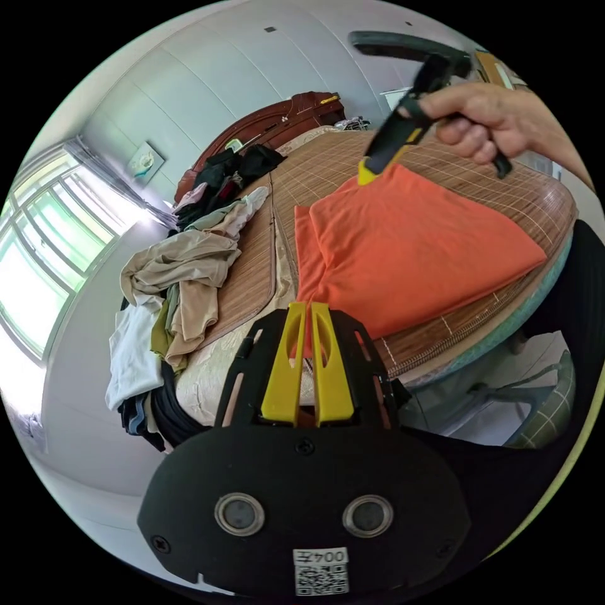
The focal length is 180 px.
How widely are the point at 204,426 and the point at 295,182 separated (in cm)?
107.3

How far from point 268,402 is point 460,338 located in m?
0.22

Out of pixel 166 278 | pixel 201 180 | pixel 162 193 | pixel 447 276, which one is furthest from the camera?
pixel 162 193

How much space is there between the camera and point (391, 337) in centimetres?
19.2

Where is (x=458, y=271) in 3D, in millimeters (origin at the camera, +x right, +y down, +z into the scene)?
(196, -46, 172)

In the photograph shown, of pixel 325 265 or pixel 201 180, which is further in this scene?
pixel 201 180

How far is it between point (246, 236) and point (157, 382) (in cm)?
63.6

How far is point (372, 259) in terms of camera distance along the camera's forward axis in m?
0.27

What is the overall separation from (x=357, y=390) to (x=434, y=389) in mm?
883

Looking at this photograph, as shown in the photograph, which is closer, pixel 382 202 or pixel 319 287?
pixel 319 287

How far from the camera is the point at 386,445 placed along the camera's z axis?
44 mm

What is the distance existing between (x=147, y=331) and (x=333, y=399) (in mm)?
652

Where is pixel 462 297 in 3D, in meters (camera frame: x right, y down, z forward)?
(0.187, -0.012, 0.159)

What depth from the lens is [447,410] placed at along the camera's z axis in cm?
55.2

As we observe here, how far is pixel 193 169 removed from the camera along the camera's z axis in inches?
70.65

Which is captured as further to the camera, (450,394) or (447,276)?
(450,394)

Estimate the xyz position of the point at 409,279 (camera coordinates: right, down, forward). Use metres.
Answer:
(0.138, -0.038, 0.207)

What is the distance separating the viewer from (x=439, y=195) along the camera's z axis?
26.9cm

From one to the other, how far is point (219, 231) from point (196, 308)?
0.31 metres

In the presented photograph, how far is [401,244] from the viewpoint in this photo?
25.1cm

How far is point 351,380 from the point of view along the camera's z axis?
72 millimetres

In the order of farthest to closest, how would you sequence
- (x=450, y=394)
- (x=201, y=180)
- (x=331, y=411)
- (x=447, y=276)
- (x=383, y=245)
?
1. (x=201, y=180)
2. (x=450, y=394)
3. (x=383, y=245)
4. (x=447, y=276)
5. (x=331, y=411)

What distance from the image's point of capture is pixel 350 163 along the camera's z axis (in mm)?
624
